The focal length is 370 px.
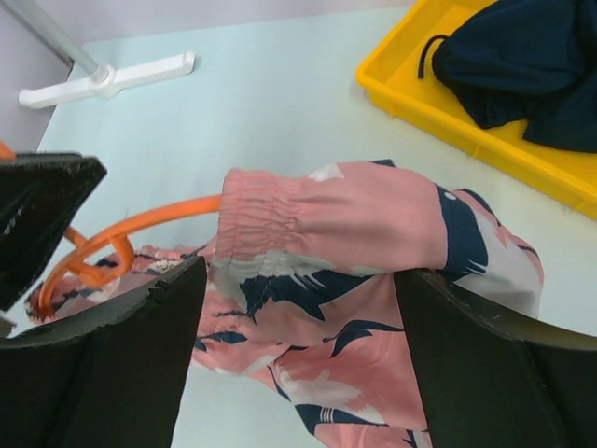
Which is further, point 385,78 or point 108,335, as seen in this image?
point 385,78

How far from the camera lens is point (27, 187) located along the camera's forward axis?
0.566 ft

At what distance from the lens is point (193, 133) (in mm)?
591

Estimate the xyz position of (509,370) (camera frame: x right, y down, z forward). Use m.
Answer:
(0.040, 0.027, 0.069)

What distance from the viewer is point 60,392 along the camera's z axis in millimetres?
63

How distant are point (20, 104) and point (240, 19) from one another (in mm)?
457

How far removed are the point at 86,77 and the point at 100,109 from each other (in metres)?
0.098

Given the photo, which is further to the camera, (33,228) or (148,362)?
(33,228)

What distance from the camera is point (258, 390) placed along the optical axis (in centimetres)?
42.3

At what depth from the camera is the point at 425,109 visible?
1.442ft

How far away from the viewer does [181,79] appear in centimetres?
64.4

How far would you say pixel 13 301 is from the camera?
0.168 m

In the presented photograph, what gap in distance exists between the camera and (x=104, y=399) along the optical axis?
76 mm

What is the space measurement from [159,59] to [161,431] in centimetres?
71.9

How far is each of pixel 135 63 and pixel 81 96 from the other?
12.0 cm

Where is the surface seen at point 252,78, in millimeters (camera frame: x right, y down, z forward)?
(-84, -245, 605)

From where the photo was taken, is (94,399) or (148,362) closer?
(94,399)

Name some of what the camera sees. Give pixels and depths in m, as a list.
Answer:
- yellow bin [421,111]: 0.446 m
